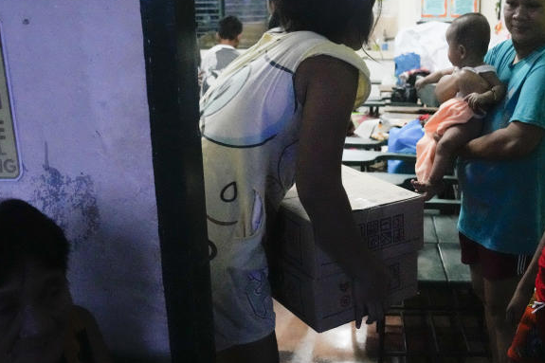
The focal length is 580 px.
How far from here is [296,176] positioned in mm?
1184

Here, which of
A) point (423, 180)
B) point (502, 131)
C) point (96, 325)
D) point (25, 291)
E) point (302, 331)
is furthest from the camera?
point (302, 331)

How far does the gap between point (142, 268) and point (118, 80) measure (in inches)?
13.3

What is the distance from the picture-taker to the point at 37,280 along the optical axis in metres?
0.92

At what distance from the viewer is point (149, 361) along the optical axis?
1.10 m

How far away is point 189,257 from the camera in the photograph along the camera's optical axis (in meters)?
1.05

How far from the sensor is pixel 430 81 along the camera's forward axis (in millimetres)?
3360

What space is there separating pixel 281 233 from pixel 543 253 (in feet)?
2.15

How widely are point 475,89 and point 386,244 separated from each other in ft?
2.84

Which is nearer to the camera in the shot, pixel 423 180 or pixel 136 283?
pixel 136 283

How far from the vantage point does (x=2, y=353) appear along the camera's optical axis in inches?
36.1

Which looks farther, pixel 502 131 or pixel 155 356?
pixel 502 131

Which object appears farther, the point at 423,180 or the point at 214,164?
the point at 423,180

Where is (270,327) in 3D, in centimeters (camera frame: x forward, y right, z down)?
(129, 0, 33)

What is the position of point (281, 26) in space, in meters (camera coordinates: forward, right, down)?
(1.37, 0.02, -0.36)

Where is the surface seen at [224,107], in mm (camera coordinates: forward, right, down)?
(1223, -98, -152)

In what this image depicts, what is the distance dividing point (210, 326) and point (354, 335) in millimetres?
1668

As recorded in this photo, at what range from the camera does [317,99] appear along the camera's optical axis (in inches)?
45.3

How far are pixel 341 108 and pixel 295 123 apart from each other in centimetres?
11

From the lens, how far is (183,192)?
1015 mm

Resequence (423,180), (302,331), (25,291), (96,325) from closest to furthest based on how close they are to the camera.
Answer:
(25,291), (96,325), (423,180), (302,331)

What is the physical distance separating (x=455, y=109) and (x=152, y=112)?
1.27 metres

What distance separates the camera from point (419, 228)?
140 cm
